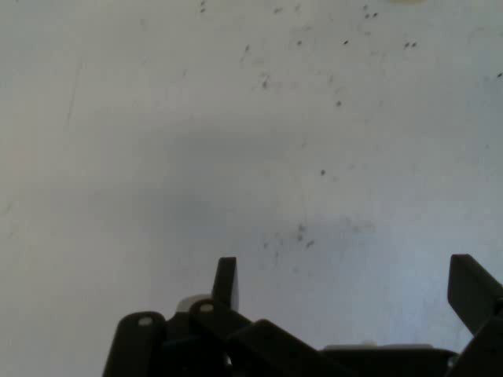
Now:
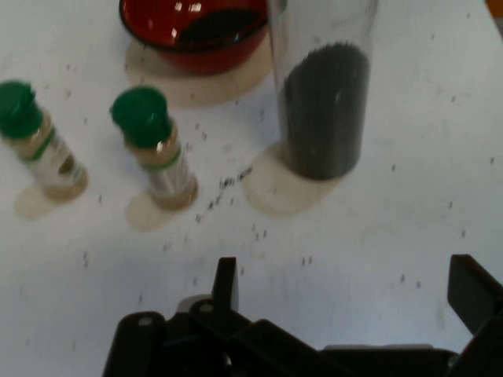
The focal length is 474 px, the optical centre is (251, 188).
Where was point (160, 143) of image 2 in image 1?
out of view
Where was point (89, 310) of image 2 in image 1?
[194, 52]
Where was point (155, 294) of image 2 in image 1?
[254, 49]
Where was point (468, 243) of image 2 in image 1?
out of view
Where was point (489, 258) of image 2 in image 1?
out of view
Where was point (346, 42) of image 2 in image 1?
out of view
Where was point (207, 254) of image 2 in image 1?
[307, 26]
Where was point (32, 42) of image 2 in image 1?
out of view
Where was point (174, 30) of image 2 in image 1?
out of view
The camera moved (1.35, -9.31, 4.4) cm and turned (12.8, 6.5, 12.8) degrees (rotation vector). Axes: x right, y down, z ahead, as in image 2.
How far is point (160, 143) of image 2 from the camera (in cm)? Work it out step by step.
Same point in image 1: out of view, so can't triangulate
Depth ~ 31.4 cm
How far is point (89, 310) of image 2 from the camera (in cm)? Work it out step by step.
Same point in image 1: (194, 52)
Lens distortion: small
Corrected for the turn = (194, 52) rotated by (-12.8, -6.5, -12.8) degrees = (125, 180)
Disparity in y = 180 - 310 = -130 px
Pixels from centre = 180 - 188 = -8 px
Depth = (focal length * move down - pixels from centre * move ahead) / disparity = (474 * (-9.31) - (-8) * 4.4) / (-130) = (-4412.94 - (-35.2)) / (-130) = -4377.74 / (-130) = 33.7 cm
